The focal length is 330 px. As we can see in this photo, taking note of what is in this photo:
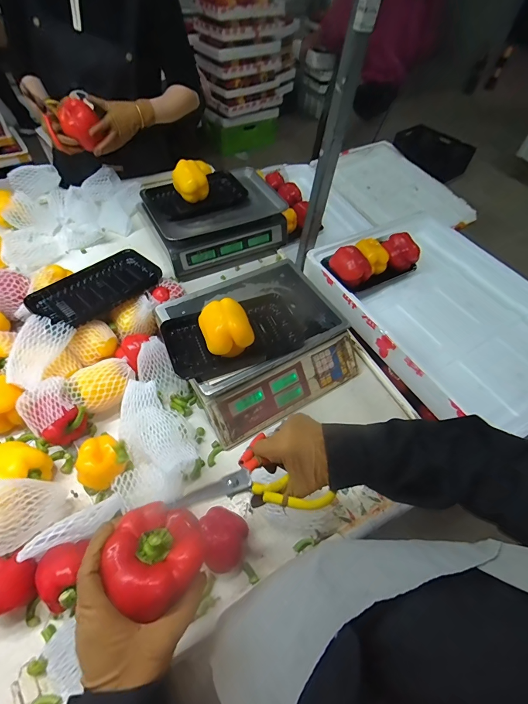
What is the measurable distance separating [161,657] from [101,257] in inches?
35.06

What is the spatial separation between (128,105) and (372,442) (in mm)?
980

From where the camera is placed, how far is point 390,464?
0.36 metres

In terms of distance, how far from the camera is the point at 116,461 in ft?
1.73

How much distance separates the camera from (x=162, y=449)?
52.8cm

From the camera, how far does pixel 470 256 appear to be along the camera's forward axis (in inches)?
34.81

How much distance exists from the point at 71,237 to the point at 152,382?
20.62 inches

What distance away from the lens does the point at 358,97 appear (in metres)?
1.67

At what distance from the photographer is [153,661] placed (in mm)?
265

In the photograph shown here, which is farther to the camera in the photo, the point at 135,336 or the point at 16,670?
the point at 135,336

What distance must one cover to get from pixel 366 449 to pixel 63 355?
1.856ft

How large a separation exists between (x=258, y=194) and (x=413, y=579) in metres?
0.88

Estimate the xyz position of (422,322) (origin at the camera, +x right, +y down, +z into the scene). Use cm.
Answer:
(36.5, -6.7, 75.9)

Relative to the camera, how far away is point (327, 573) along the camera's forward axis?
295 millimetres

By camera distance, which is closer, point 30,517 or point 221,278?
point 30,517

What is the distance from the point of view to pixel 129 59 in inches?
32.37

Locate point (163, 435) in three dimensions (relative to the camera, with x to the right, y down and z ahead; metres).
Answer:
(-0.164, 0.137, 0.536)

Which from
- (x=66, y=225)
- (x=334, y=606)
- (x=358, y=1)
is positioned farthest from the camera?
(x=66, y=225)

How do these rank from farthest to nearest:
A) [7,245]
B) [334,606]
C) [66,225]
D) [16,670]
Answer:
[66,225], [7,245], [16,670], [334,606]

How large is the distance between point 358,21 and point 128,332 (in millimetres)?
643

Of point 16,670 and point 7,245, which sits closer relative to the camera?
point 16,670

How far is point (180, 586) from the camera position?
287mm

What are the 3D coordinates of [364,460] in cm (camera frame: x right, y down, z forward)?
(11.1, 12.0, 36.3)
